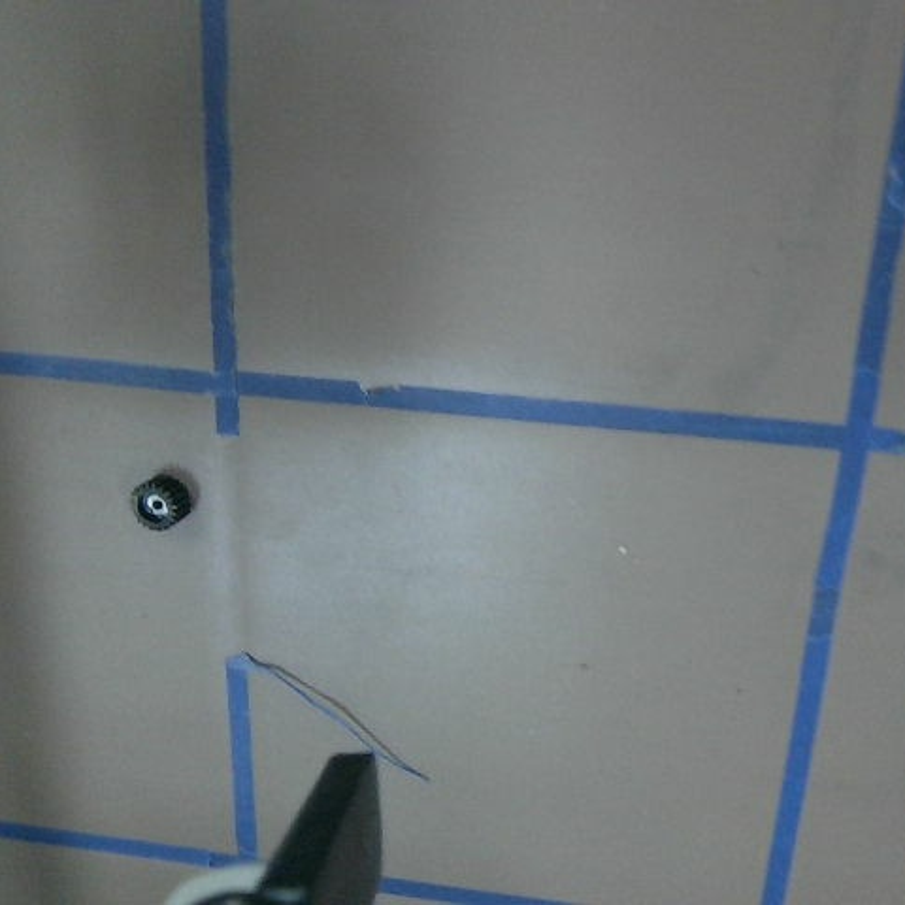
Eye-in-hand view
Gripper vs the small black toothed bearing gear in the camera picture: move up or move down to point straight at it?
up
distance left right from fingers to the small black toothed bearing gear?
left: 18.0 centimeters
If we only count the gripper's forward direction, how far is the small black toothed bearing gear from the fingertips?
approximately 20.0 centimeters
